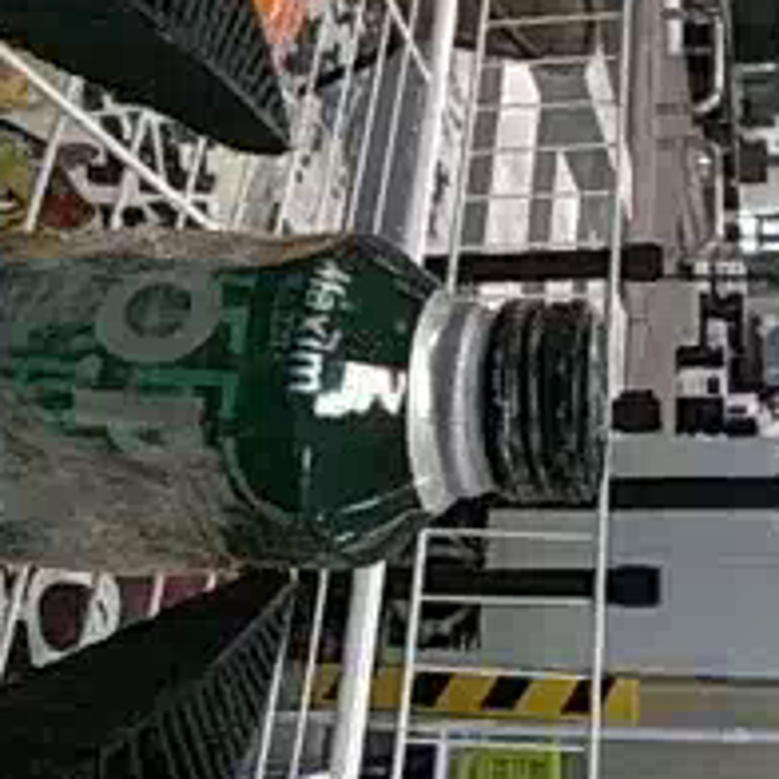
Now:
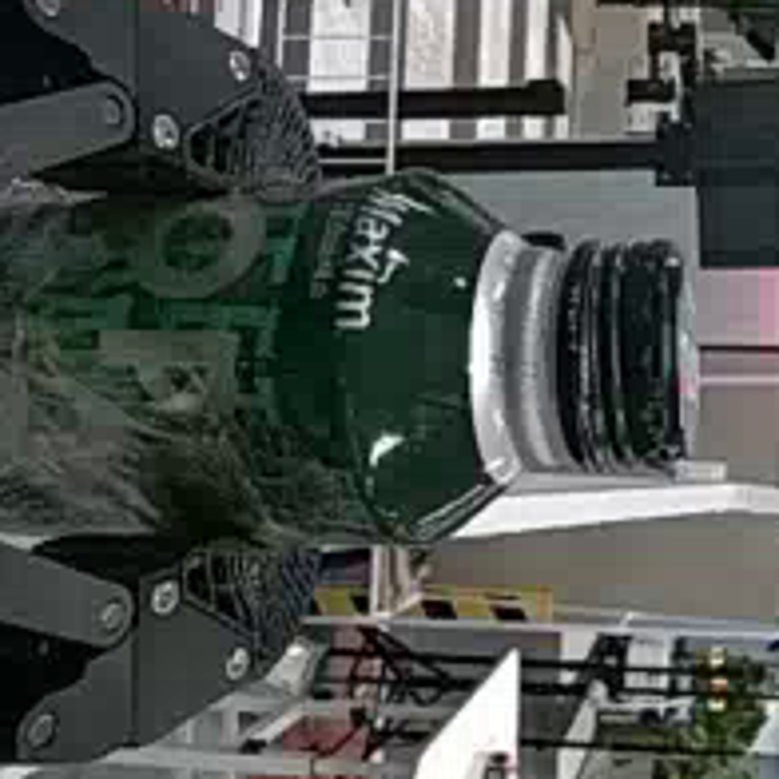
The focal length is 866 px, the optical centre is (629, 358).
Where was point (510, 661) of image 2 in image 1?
out of view
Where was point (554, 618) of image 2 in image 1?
out of view
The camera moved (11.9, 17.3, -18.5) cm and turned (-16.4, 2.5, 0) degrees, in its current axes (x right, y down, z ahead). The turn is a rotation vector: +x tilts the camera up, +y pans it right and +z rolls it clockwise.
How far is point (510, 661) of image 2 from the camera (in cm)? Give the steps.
Same point in image 1: out of view, so can't triangulate
Estimated depth ≈ 167.5 cm
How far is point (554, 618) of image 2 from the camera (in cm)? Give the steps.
Same point in image 1: out of view, so can't triangulate
Estimated depth ≈ 210.3 cm
